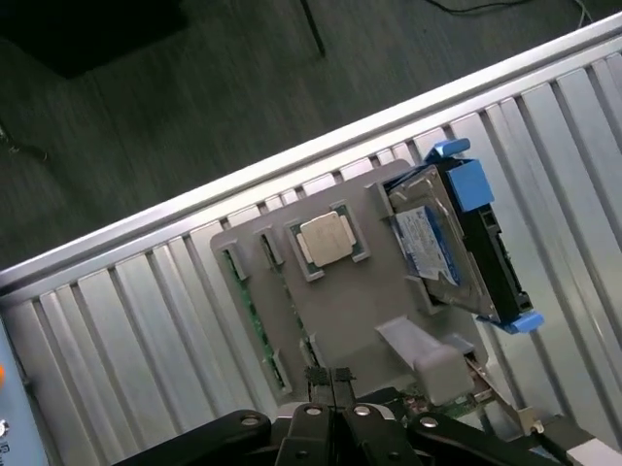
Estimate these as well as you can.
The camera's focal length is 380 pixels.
Estimate how far from the lens the spot at pixel column 548, row 280 is. 0.381 m
In terms of distance from the camera, does the spot at pixel column 158, row 409 exceed the spot at pixel column 20, row 138? Answer yes or no. no
Give me the difference in range between the spot at pixel column 175, row 130 and the spot at pixel column 342, row 290, the first being farther. 0.851 m
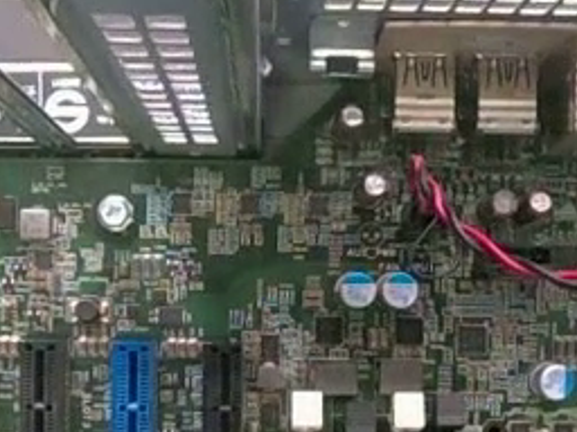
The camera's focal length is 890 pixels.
Estimate how far from the lens the spot at pixel column 325, row 313 is. 0.207 m
